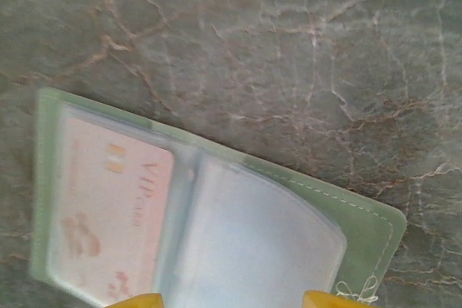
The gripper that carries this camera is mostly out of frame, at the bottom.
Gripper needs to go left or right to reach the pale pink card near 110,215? left
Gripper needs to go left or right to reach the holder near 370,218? right
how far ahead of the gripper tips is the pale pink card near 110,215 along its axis 57 mm
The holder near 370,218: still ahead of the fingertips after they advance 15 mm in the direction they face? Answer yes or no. yes
